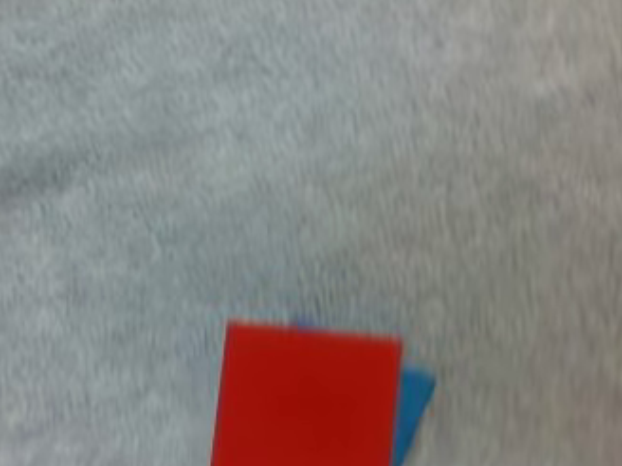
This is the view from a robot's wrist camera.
[request] Where in the image do you see a blue cube, and how far from the camera (in inches)? If something is missing from the image, reply "None".
[reply] [412, 406], 12.3 inches
[request] Kindly provide the distance between point [361, 254] and point [571, 10]. Reply in plain English.
[reply] Straight line: 3.8 inches.
[request] Point [583, 180] — depth? Reply in plain English.
[reply] Estimated at 13.3 inches.
